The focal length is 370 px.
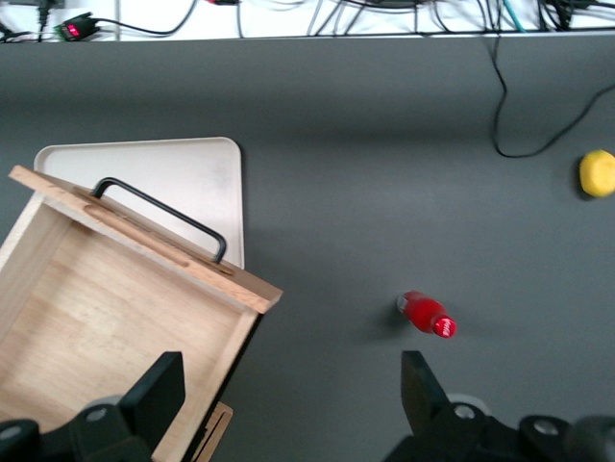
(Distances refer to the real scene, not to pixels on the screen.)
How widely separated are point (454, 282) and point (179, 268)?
19.48 inches

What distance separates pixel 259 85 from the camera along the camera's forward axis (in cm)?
68.2

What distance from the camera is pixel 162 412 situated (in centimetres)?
12.3

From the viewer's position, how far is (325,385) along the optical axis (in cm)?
66.9

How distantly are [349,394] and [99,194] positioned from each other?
1.708 ft

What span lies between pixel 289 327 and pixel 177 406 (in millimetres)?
550

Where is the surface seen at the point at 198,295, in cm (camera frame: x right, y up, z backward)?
(-14.5, -8.2, -46.8)

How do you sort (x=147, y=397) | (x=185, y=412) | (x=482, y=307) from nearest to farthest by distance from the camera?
(x=147, y=397) < (x=185, y=412) < (x=482, y=307)

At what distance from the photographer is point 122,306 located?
467mm

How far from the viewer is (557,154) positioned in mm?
676

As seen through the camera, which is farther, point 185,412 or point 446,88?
point 446,88

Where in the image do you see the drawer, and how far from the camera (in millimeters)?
(106,326), 465 millimeters

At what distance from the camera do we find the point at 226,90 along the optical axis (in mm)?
682

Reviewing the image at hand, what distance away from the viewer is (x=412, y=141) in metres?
0.678

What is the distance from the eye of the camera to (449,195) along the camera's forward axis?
67.5 centimetres

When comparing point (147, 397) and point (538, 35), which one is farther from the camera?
point (538, 35)

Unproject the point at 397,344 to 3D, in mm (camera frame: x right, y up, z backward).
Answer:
(153, -205, -670)

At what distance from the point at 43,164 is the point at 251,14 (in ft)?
1.569
